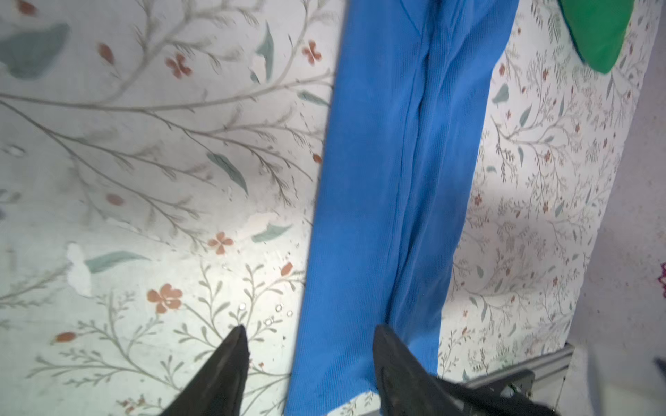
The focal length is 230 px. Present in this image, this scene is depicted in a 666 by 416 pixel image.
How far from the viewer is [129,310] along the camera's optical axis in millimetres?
142

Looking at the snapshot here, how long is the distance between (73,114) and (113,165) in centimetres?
2.7

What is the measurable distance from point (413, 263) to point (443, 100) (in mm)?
150

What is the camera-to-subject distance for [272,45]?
0.502ft

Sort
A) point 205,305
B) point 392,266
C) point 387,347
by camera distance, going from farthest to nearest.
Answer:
point 392,266 > point 205,305 > point 387,347

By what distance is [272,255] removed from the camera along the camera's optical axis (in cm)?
17.7

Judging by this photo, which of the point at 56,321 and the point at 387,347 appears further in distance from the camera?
the point at 56,321

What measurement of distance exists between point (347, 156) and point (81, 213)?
0.551 feet

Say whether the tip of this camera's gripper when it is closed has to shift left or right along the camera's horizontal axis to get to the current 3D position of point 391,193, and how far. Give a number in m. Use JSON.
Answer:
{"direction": "right", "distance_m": 0.070}

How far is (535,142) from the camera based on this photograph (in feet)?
1.039

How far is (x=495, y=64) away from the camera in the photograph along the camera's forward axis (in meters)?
0.255

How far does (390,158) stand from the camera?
20.6 cm

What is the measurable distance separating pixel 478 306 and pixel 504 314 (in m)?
0.084

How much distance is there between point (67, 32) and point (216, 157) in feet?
0.277

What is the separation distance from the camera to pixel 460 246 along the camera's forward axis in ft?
0.926

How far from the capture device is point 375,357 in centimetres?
9.3

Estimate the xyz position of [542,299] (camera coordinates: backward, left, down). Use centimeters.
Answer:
(-41.6, -40.9, 15.6)

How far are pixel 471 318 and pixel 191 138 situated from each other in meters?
0.385

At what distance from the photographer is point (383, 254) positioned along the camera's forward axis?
0.725 ft

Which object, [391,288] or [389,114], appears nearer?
[389,114]

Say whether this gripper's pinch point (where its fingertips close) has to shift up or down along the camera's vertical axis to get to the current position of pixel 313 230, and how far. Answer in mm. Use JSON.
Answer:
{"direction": "up", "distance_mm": 33}

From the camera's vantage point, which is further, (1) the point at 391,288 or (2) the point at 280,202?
(1) the point at 391,288

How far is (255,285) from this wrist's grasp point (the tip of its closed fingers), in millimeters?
92

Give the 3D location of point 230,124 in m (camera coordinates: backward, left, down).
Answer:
(-0.150, 0.054, -0.049)

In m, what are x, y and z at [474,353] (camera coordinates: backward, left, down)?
(-0.339, -0.234, 0.201)

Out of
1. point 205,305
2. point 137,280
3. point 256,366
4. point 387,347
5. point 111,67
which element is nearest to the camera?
point 387,347

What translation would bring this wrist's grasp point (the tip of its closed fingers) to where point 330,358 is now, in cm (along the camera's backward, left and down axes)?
(-11.5, -1.5, 7.7)
